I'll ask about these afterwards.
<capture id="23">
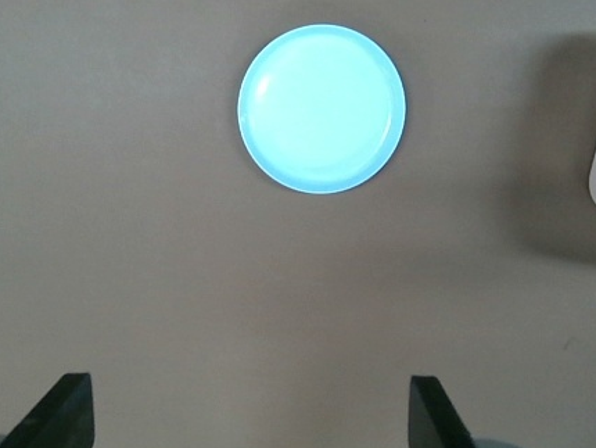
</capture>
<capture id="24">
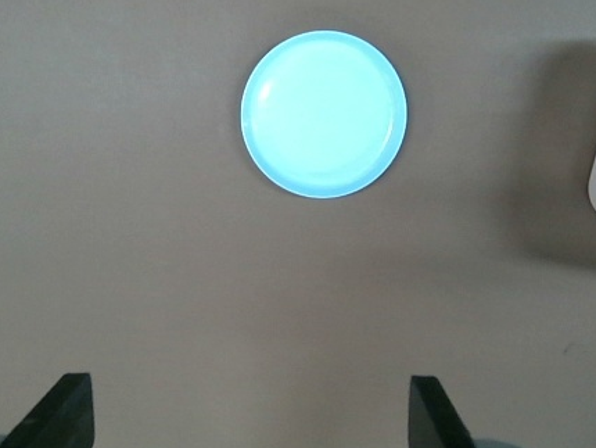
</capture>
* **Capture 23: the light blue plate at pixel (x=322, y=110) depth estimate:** 606 millimeters.
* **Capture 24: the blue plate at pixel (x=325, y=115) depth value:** 612 millimeters.
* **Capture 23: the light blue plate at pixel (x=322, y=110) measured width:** 187 millimeters.
